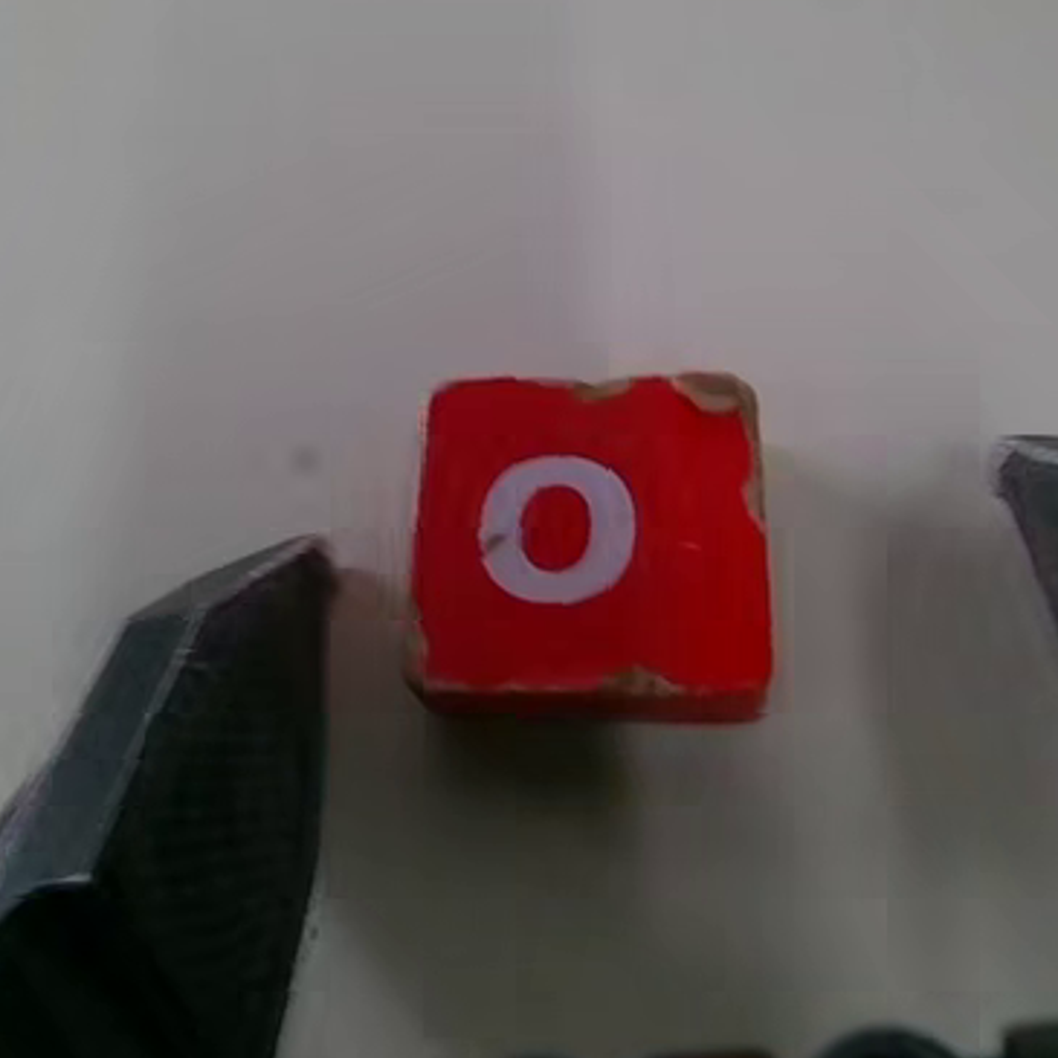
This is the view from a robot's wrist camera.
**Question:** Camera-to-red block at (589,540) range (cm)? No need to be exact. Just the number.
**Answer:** 10

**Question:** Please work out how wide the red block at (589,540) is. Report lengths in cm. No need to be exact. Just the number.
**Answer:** 3

